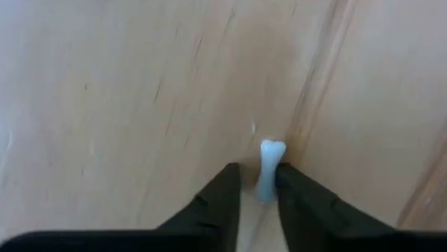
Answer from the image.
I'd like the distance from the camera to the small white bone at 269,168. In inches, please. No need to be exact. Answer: 4 in.
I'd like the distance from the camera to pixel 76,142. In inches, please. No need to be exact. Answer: 4 in.
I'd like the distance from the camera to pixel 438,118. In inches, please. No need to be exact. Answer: 4 in.
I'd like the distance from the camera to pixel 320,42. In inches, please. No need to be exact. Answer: 4 in.
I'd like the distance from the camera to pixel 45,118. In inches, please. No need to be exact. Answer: 4 in.
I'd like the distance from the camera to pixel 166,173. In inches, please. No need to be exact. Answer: 4 in.
